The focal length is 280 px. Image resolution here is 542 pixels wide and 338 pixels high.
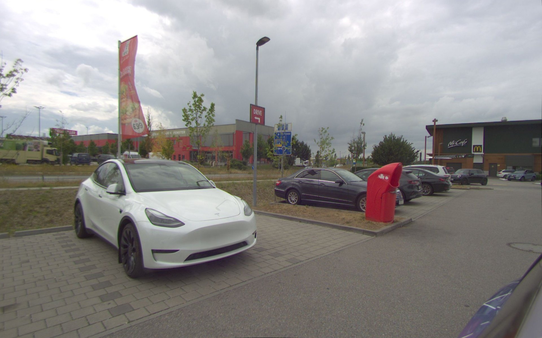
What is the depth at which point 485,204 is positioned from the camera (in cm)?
1093

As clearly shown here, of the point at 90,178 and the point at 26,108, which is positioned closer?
the point at 90,178

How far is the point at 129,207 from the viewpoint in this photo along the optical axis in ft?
12.7

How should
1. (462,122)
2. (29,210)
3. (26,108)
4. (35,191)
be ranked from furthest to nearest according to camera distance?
1. (462,122)
2. (35,191)
3. (29,210)
4. (26,108)

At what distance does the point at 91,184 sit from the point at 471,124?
2358 inches

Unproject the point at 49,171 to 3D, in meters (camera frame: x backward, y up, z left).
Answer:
(-31.34, -0.62, 24.39)

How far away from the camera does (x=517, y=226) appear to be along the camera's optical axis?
277 inches

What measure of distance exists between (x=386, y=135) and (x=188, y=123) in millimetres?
39426

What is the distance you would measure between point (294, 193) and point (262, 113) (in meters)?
3.20

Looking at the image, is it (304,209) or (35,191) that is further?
(35,191)

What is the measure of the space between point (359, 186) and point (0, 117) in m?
11.4

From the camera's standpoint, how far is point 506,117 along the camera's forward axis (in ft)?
183

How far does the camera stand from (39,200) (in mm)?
11729

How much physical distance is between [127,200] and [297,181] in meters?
7.31

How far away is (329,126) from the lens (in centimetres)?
2292

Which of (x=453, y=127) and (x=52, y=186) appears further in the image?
(x=453, y=127)

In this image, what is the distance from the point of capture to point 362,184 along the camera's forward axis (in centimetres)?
916

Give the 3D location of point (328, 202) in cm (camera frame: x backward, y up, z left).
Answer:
(-996, -127, -217)

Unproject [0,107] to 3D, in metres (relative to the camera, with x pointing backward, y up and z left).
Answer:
(-8.58, 1.71, 8.18)

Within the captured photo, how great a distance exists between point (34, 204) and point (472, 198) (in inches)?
765

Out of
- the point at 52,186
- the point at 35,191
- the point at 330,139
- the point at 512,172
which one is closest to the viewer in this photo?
the point at 35,191

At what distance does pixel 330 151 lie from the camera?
22063mm

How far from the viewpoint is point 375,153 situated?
45.3 meters
